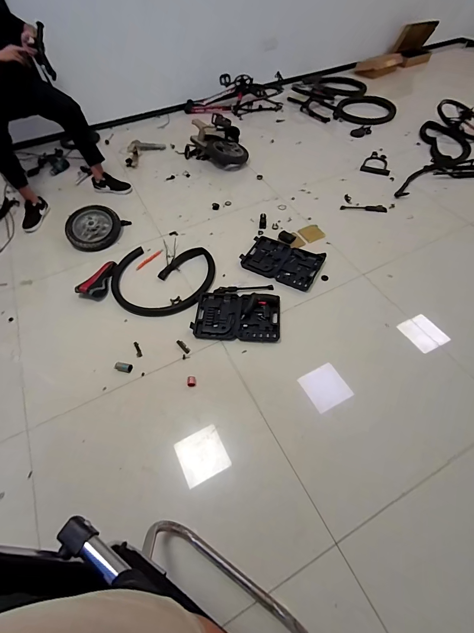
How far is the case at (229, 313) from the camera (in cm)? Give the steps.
Edge pixels: (191, 322), (279, 327)
Physical size ≈ 40.9 cm
Apparent size = √((279 - 191)² + (327 - 322)²) = 88 px
Focal length ≈ 300 px
Distance from the camera = focal length · physical size / apparent size = 300 · 40.9 / 88 = 139.4 cm
